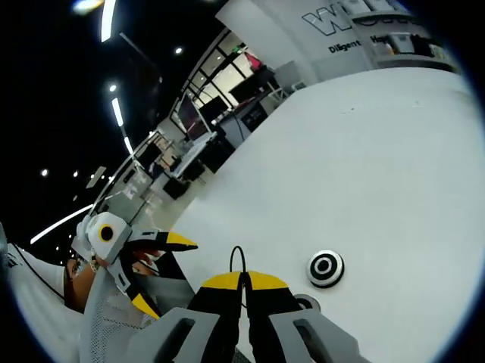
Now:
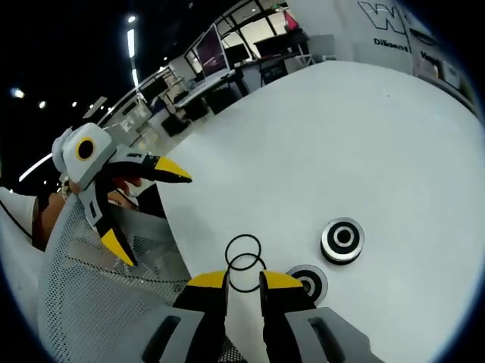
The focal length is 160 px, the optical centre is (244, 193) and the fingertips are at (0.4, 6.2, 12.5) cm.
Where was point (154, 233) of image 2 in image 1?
[177, 293]
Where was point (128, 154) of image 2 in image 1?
[142, 233]
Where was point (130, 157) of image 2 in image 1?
[145, 235]
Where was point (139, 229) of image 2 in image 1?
[164, 291]
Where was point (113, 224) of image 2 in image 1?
[140, 290]
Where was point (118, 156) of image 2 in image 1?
[135, 235]
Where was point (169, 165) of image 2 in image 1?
[177, 238]
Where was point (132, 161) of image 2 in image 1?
[148, 238]
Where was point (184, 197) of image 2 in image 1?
[196, 258]
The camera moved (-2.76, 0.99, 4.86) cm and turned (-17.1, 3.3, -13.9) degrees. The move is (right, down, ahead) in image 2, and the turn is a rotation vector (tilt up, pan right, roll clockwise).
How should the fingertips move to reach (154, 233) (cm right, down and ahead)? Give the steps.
Match in image 1: (177, 293)
Lens distortion: too large to triangulate
Estimated depth ≈ 24.9 cm
Right of the camera ≈ -16.2 cm
Down from the camera ≈ 7.2 cm
From the fingertips = (right, down, depth) - fingertips = (-16.2, 7.2, 24.9) - (0.4, 6.2, 12.5) = (-16.6, 1.0, 12.4) cm
Between the fingers? no
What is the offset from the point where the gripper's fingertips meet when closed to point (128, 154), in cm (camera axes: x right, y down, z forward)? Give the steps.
Match in image 1: (142, 233)
Lens distortion: too large to triangulate
Estimated depth ≈ 16.7 cm
Right of the camera ≈ -15.3 cm
Down from the camera ≈ -5.1 cm
From the fingertips = (right, down, depth) - fingertips = (-15.3, -5.1, 16.7) - (0.4, 6.2, 12.5) = (-15.7, -11.3, 4.2) cm
Between the fingers? no
